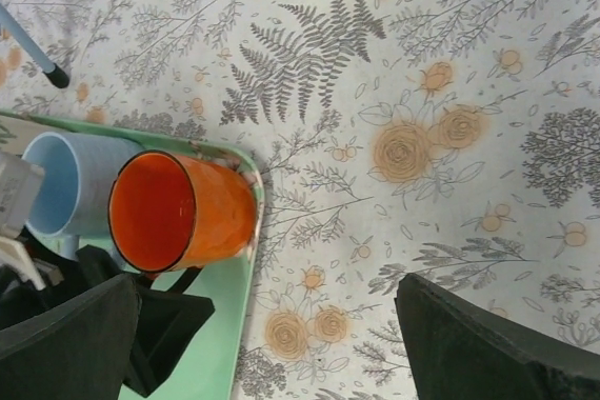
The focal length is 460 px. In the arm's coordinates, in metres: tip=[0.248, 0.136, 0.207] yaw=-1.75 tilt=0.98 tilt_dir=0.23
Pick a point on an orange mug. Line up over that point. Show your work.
Orange mug: at (157, 239)
Spot straight below the gripper: (416, 251)
Error right in the picture ≈ -0.194 m
Error up in the picture ≈ 0.009 m
Picture right, in the arm's axes = (cos(yaw), sin(yaw)) = (cos(-1.75), sin(-1.75)) = (-0.178, -0.984)
Picture up, in the arm's axes = (-sin(yaw), cos(yaw)) = (0.984, -0.178)
Move = error right × picture right + error up × picture up = -0.194 × (-0.178, -0.984) + 0.009 × (0.984, -0.178) = (0.043, 0.189) m
Target = tip + move = (0.248, 0.136) + (0.043, 0.189) = (0.291, 0.325) m
Length of the move = √(0.043² + 0.189²) = 0.194 m
Already lined up (within 0.02 m)? 0.194 ≥ 0.02, so no
